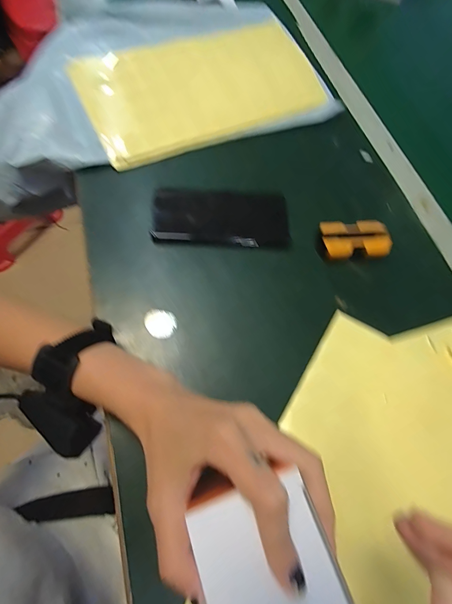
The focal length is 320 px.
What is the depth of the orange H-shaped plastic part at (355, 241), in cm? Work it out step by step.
Edge pixels: (321, 241), (391, 237)
Actual size across the line of sight ≈ 7.9 cm
Apparent size = √((391 - 321)² + (241 - 237)²) = 70 px
Depth = focal length × actual size / apparent size = 320 × 7.9 / 70 = 36.1 cm
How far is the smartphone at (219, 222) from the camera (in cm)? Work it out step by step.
Edge pixels: (151, 214), (289, 222)
Actual size across the line of sight ≈ 15.6 cm
Apparent size = √((289 - 151)² + (222 - 214)²) = 138 px
Depth = focal length × actual size / apparent size = 320 × 15.6 / 138 = 36.2 cm
